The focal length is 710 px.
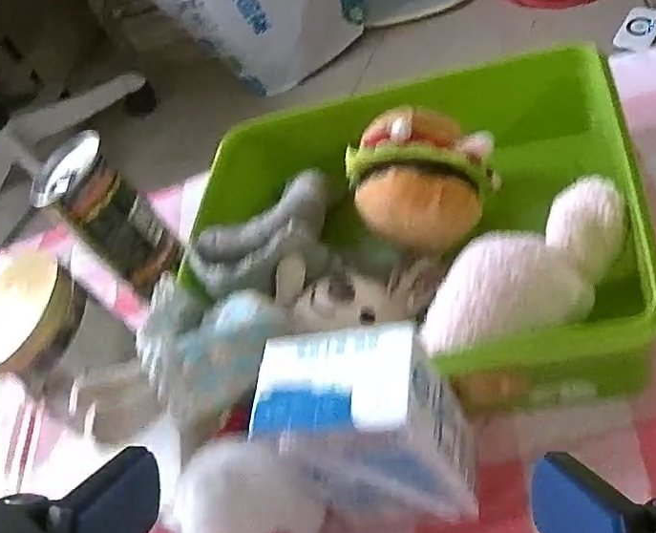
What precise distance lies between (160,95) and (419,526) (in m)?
1.257

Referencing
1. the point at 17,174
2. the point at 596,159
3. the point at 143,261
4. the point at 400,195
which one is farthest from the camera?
the point at 17,174

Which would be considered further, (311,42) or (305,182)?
(311,42)

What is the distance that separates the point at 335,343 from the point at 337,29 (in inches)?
40.25

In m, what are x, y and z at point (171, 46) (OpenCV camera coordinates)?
(-0.317, -0.447, 1.375)

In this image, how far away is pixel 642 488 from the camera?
277 millimetres

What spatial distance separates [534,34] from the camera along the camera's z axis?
1.029 metres

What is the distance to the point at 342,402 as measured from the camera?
247mm

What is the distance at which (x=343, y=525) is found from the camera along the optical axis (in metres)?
0.326

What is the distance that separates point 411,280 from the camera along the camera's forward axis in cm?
37.4

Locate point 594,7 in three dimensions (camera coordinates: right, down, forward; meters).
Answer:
(0.411, -0.407, 1.003)

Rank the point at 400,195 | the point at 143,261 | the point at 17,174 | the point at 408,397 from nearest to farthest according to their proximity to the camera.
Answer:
the point at 408,397, the point at 400,195, the point at 143,261, the point at 17,174

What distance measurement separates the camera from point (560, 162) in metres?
0.414

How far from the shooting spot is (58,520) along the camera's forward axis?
9.3 cm

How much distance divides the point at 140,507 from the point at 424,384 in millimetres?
150

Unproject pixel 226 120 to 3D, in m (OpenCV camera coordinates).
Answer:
(-0.179, -0.258, 1.239)

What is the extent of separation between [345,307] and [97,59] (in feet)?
4.978

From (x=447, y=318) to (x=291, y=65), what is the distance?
96.9cm

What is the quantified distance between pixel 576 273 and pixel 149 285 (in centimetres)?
26.7

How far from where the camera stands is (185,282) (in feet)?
1.262

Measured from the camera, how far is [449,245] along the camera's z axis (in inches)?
14.75

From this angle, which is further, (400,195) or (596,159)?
(596,159)

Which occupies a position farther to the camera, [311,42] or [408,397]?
[311,42]
